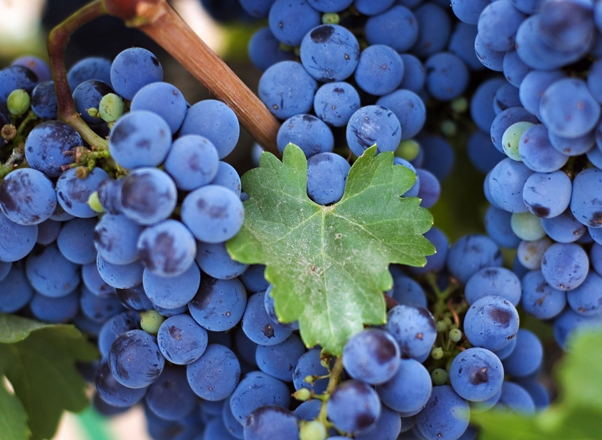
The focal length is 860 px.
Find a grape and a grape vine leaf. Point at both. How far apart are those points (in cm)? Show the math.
Grape: at (257, 394), depth ≈ 20.6 cm
Grape vine leaf: at (330, 242), depth ≈ 20.3 cm
Difference in the image plane ≈ 4.1 cm
Depth difference = 20.6 - 20.3 = 0.3 cm
Total distance = √(difference in the image plane² + depth difference²) = √(4.1² + 0.3²) = 4.1 cm
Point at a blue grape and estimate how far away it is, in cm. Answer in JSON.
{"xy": [212, 213], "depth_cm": 18.2}
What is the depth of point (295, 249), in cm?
20.1
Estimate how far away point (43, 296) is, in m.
0.228
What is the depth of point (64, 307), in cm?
23.0
